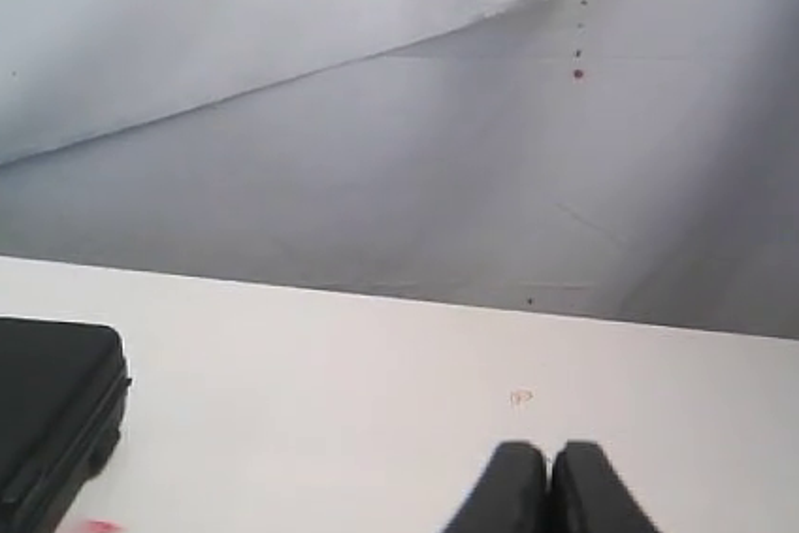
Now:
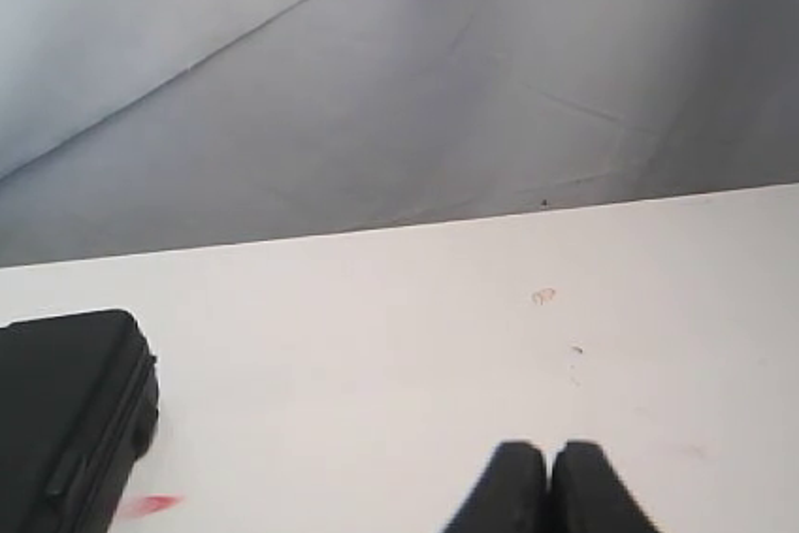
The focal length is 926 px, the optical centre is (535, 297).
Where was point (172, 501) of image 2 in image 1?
[115, 529]
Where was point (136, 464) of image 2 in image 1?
[86, 485]
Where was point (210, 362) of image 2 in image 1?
[180, 395]
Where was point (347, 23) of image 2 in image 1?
[380, 93]
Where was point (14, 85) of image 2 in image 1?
[42, 80]
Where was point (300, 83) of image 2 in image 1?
[321, 139]
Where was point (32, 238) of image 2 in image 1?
[18, 229]
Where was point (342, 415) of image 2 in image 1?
[302, 476]
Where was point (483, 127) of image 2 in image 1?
[487, 217]
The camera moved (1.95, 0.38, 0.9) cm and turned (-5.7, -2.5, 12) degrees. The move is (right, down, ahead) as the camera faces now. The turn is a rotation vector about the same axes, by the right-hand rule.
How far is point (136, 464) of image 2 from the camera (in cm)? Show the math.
In image 1: (86, 485)
Lens distortion: small
Corrected for the turn = (86, 485) rotated by (5.7, 2.5, -12) degrees = (180, 470)
Parallax in x = 180 - 136 = 44 px
Pixels from centre = 180 - 535 = -355 px
Depth = (focal length * move right - pixels from centre * move ahead) / parallax = (926 * 1.95 - (-355) * 0.9) / 44 = (1805.7 - (-319.5)) / 44 = 2125.2 / 44 = 48.3 cm
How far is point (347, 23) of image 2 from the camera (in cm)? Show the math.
In image 1: (380, 93)
Lens distortion: small
Corrected for the turn = (380, 93) rotated by (5.7, 2.5, -12) degrees = (368, 30)
Parallax in x = 368 - 347 = 21 px
Pixels from centre = 368 - 535 = -167 px
Depth = (focal length * move right - pixels from centre * move ahead) / parallax = (926 * 1.95 - (-167) * 0.9) / 21 = (1805.7 - (-150.3)) / 21 = 1956 / 21 = 93.1 cm
